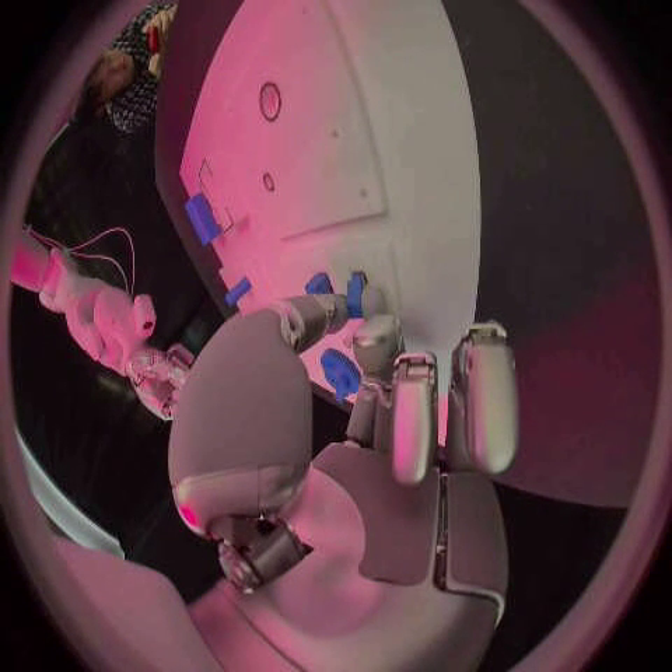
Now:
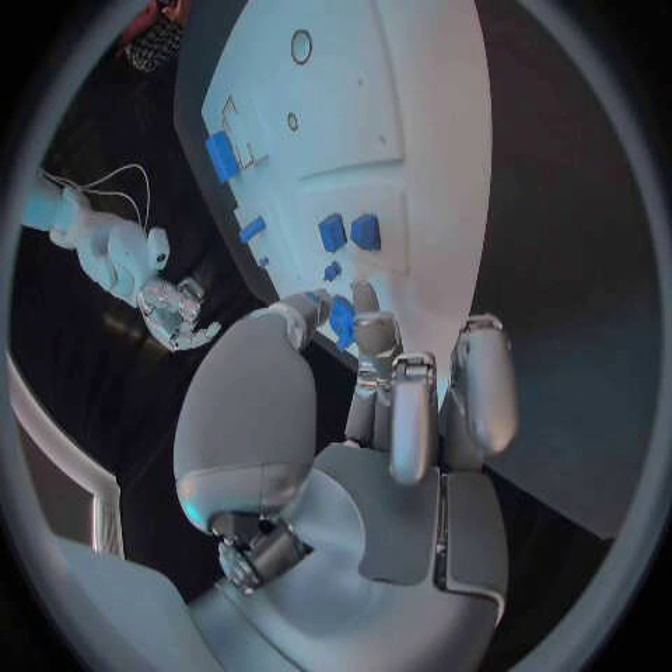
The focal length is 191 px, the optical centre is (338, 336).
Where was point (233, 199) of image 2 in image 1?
[217, 260]
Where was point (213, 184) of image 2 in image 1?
[197, 245]
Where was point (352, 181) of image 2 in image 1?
[335, 238]
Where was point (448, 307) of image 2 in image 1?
[446, 349]
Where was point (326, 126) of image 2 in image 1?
[304, 184]
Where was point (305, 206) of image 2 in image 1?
[290, 266]
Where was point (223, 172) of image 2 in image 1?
[205, 235]
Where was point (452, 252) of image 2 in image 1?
[446, 297]
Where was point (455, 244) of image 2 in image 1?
[449, 289]
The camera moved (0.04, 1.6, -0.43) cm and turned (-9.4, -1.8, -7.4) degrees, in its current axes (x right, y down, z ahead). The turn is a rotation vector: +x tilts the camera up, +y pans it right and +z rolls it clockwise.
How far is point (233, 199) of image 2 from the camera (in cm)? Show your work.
Same point in image 1: (217, 260)
Lens distortion: too large to triangulate
Depth ≈ 29.5 cm
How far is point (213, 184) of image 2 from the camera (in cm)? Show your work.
Same point in image 1: (197, 245)
Lens distortion: too large to triangulate
Depth ≈ 32.6 cm
